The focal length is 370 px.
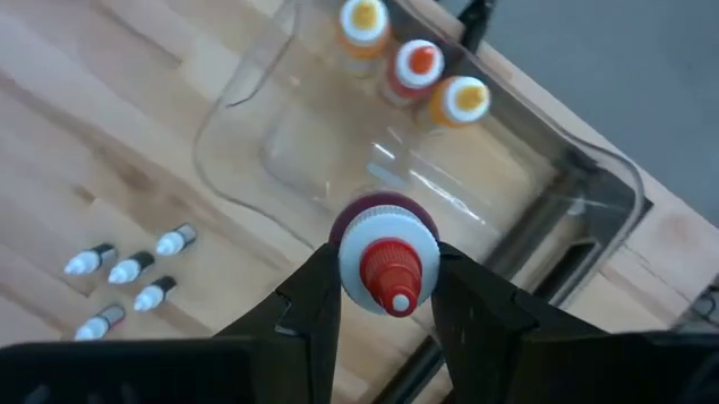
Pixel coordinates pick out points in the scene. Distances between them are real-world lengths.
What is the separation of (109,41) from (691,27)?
154.4 centimetres

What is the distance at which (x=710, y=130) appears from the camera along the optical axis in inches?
46.45

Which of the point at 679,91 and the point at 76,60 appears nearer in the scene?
the point at 76,60

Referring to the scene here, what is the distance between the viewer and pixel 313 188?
1.085 ft

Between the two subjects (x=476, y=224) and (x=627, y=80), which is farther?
(x=627, y=80)

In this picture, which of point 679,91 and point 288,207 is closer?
point 288,207

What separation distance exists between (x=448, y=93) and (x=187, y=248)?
0.263m

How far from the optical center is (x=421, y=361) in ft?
1.107

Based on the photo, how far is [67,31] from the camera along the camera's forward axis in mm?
309

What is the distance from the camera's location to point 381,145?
32.7 cm

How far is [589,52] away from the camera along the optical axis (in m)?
1.144

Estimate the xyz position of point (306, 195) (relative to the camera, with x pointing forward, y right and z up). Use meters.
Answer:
(0.331, -0.048, 0.006)

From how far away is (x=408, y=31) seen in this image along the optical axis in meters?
0.305

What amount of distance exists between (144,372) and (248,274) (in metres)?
0.318

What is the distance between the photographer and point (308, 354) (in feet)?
0.199

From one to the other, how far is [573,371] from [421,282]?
1.74 inches

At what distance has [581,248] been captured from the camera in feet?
1.080

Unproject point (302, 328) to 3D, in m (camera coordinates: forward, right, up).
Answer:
(0.061, -0.009, -0.021)

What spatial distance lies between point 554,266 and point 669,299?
0.121 meters

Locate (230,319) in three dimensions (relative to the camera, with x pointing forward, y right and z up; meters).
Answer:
(0.345, -0.122, -0.111)

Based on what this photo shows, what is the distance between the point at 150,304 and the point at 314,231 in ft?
0.488
